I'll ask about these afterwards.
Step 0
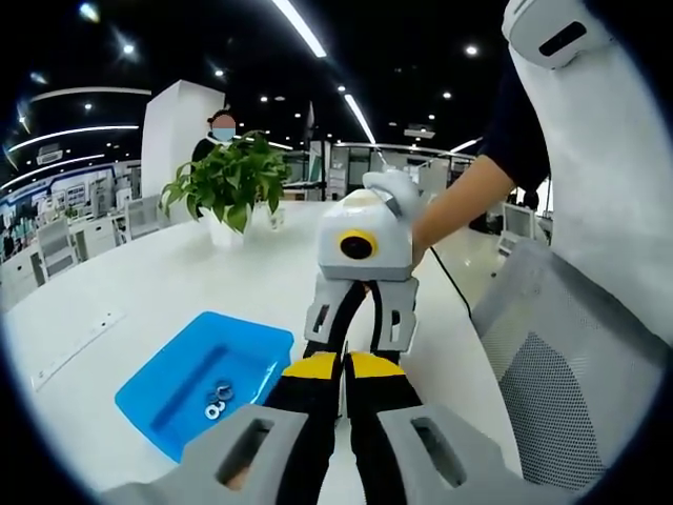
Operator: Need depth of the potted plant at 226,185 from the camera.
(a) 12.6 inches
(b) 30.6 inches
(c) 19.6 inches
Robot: c
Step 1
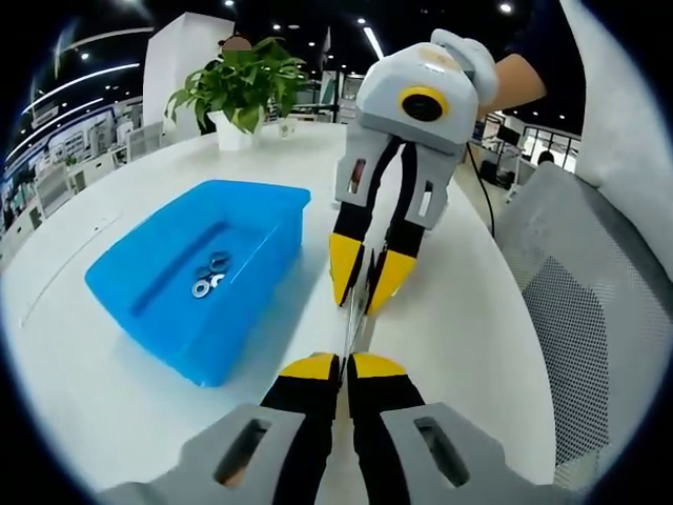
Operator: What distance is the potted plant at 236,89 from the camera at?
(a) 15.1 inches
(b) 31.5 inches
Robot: a
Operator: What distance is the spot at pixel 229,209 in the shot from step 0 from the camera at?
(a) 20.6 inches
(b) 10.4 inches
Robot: a
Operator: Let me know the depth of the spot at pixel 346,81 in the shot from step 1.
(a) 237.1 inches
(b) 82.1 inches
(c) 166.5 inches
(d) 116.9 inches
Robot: c
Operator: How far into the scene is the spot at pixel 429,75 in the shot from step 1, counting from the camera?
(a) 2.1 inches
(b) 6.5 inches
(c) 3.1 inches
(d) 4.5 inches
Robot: c
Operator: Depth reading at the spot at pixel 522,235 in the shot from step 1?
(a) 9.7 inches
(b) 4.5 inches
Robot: a
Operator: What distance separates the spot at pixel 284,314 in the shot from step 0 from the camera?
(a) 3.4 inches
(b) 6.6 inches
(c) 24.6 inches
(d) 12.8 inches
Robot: d
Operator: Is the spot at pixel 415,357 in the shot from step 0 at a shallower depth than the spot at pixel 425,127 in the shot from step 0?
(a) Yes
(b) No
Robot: a
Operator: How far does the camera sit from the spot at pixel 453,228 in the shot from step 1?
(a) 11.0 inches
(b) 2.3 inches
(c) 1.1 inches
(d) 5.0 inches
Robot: a
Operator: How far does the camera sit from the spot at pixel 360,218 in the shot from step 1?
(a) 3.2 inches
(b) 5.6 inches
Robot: b
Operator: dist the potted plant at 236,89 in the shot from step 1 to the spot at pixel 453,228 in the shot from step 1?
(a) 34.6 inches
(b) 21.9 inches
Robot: b
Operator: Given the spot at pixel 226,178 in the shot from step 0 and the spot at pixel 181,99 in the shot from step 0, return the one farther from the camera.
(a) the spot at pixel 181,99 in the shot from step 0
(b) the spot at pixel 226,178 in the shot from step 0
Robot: a
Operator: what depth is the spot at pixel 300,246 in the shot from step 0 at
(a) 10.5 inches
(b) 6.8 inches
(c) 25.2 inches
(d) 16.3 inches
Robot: c
